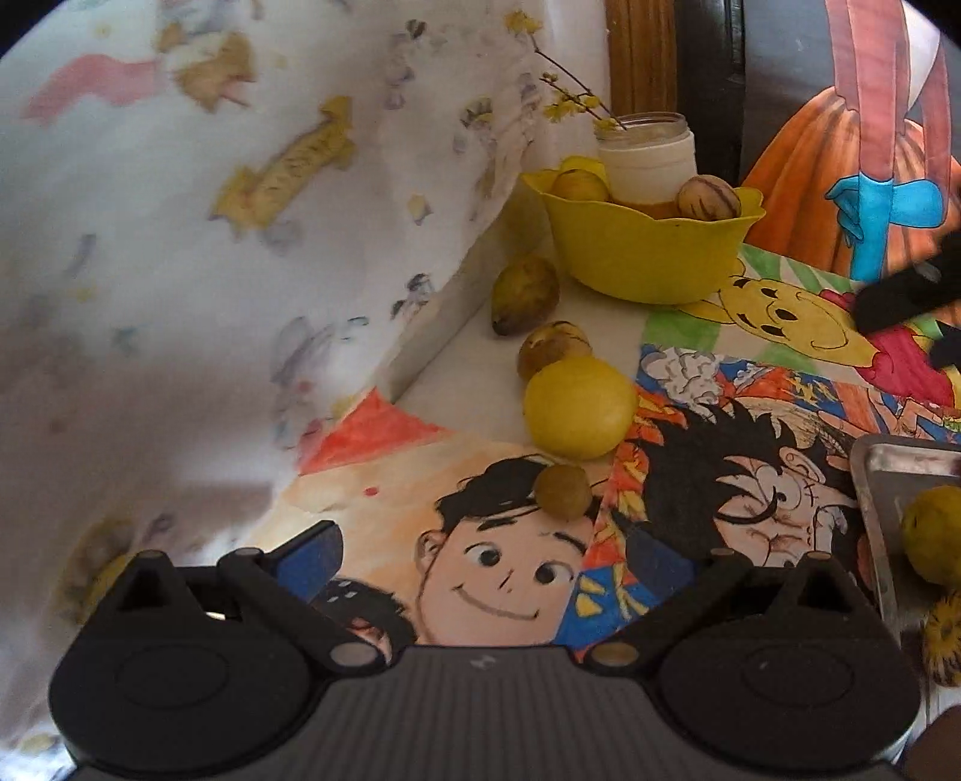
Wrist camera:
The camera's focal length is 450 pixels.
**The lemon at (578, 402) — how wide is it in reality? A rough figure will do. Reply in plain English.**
About 0.06 m across.

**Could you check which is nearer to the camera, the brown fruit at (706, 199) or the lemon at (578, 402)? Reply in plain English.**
The lemon.

